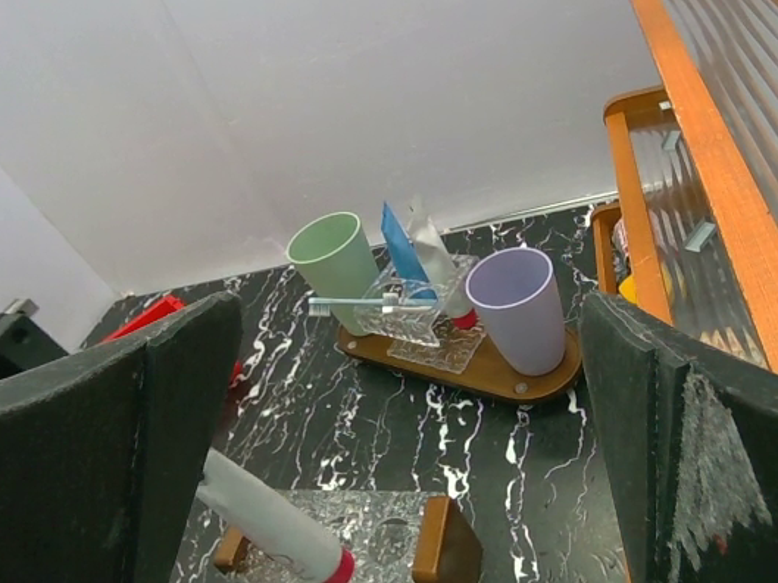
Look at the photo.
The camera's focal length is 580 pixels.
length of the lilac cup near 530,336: 11.5 centimeters
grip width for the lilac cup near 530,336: 7.1 centimeters
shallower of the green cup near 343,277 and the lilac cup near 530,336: the lilac cup
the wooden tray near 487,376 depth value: 56.4 centimeters
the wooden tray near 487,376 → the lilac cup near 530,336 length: 8.7 centimeters
